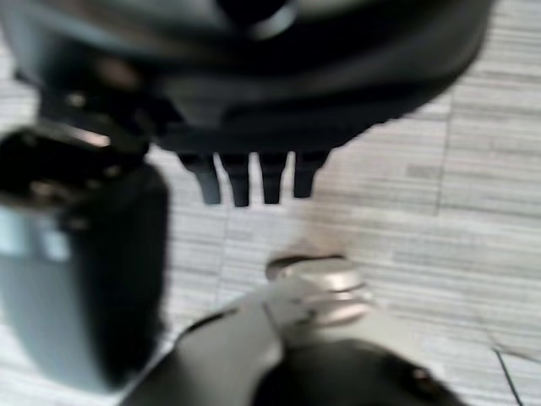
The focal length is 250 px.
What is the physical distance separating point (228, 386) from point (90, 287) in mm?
78

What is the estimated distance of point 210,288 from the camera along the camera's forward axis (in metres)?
0.579

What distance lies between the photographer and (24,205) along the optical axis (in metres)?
0.045

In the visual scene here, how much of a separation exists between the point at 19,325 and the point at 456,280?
0.655m

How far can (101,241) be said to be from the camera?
48 mm

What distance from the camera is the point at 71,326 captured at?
62 mm

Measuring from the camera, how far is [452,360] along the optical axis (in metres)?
0.530

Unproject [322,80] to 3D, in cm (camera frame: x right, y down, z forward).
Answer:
(1.3, -3.1, 6.1)

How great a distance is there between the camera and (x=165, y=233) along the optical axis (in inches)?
2.74

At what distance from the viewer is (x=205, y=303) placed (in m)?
0.583

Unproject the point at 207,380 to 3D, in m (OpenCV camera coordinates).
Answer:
(-0.026, 0.069, 0.105)

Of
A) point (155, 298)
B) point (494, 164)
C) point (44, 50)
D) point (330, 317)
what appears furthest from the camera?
point (494, 164)

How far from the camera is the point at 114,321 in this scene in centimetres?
6.5

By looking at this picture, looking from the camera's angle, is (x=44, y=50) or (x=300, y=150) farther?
(x=300, y=150)

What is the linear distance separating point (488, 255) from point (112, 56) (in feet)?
2.226

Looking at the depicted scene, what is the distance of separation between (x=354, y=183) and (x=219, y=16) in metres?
0.527

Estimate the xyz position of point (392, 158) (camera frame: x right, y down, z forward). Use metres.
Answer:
(0.256, -0.111, 0.532)

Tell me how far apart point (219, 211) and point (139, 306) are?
1.654 feet

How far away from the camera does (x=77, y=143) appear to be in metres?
0.055

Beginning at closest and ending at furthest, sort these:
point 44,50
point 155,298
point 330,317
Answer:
point 44,50 < point 155,298 < point 330,317

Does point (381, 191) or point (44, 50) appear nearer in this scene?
point (44, 50)

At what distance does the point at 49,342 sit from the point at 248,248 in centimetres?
50.0

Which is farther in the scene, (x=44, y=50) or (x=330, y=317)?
(x=330, y=317)
